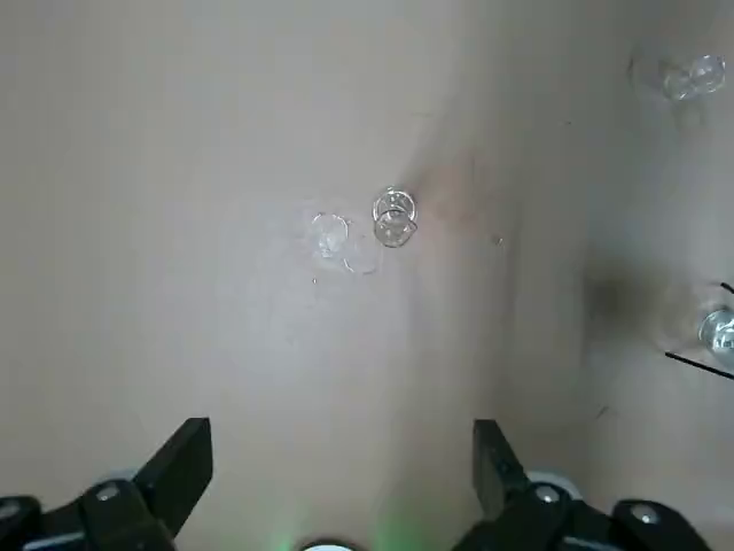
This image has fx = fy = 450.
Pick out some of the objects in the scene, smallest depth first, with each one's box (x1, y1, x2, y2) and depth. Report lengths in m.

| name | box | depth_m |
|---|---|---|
| clear glass cup | [630, 51, 726, 101] | 0.532 |
| clear glass cup | [373, 187, 417, 248] | 0.582 |

